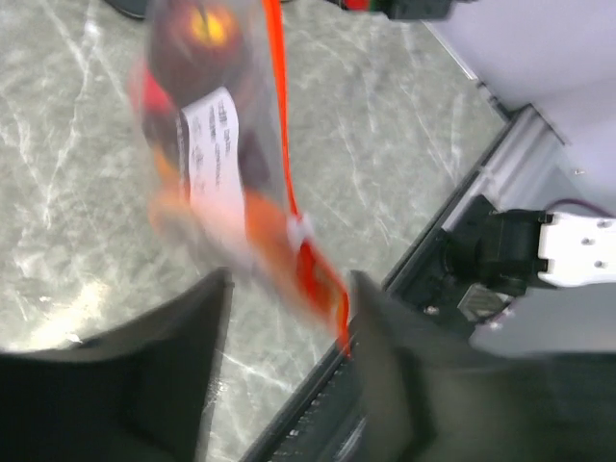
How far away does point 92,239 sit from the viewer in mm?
374

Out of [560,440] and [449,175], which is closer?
[560,440]

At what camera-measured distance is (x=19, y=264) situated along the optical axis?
1.152 ft

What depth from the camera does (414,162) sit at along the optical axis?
510 mm

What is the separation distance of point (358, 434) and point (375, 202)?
27.8 cm

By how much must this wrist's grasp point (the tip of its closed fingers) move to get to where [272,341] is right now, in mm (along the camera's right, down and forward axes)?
(-32, 102, 270)

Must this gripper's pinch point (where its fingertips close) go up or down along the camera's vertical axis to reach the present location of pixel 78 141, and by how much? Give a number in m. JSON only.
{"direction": "up", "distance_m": 0.111}

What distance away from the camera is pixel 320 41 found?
0.486 meters

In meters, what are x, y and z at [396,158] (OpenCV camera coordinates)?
(0.119, -0.100, 0.502)

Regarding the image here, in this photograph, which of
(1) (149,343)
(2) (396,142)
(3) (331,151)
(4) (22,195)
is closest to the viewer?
(1) (149,343)

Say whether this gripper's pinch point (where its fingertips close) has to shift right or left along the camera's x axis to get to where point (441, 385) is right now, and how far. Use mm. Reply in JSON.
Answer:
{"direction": "right", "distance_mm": 32}

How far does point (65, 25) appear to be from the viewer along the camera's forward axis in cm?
38.9

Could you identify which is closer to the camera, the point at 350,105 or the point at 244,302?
the point at 244,302

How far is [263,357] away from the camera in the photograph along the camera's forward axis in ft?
1.358

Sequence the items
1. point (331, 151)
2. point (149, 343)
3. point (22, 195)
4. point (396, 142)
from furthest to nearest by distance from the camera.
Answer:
point (396, 142), point (331, 151), point (22, 195), point (149, 343)

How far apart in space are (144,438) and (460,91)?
1.949 feet

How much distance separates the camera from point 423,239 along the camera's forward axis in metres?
0.498

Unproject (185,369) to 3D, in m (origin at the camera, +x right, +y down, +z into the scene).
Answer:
(-0.037, 0.042, 0.115)

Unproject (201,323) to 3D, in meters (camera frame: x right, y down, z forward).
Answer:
(-0.037, 0.032, 0.133)

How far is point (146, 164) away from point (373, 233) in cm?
27.6

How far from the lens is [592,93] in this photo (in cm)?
52.3

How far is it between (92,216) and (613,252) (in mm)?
482

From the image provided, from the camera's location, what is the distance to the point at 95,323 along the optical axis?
365 mm

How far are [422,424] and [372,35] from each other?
0.537m

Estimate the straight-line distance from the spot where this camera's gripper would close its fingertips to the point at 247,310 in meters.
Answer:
0.280

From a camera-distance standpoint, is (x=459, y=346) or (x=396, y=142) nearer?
(x=459, y=346)

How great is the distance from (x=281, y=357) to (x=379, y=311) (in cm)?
32.4
